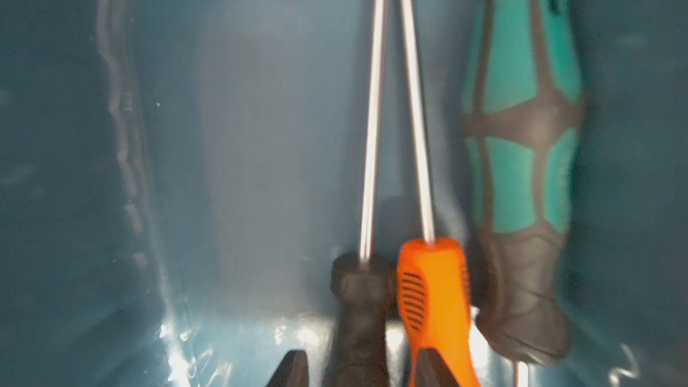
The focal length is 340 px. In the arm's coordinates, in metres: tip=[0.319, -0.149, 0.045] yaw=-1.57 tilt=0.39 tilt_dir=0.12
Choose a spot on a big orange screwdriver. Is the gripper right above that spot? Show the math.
Big orange screwdriver: pixel (432, 275)
Going straight down, the gripper lands at: (344, 336)
Error right in the image ≈ 0.026 m
Error up in the image ≈ 0.019 m
Image right, in the arm's axes = (cos(yaw), sin(yaw)) = (cos(-1.57), sin(-1.57)) = (0.001, -1.000)
Image up, in the arm's axes = (-sin(yaw), cos(yaw)) = (1.000, 0.001)
Move = error right * image right + error up * image up = 0.026 * (0.001, -1.000) + 0.019 * (1.000, 0.001) = (0.019, -0.026) m
Goal = tip + move = (0.319, -0.149) + (0.019, -0.026) = (0.338, -0.175) m
Length of the move = sqrt(0.019^2 + (-0.026)^2) = 0.032 m
Lined up (within 0.02 m)? 0.032 >= 0.02, so no
